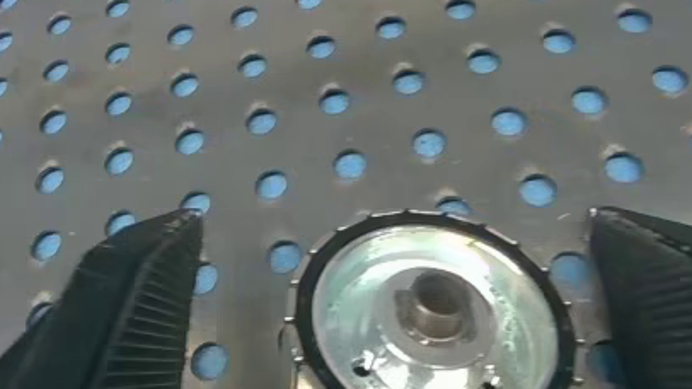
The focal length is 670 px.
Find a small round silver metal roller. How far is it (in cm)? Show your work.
Location: (430, 342)
Edge pixels: (291, 380), (575, 357)
Apparent span = sqrt((575 - 291)^2 + (380 - 357)^2) = 285 px
Physical span: about 3.8 cm
Distance from the camera = focal length * physical span / apparent span = 670 * 3.8 / 285 = 8.9 cm
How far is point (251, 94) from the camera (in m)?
0.152
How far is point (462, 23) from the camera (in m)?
0.152
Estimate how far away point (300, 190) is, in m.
0.136
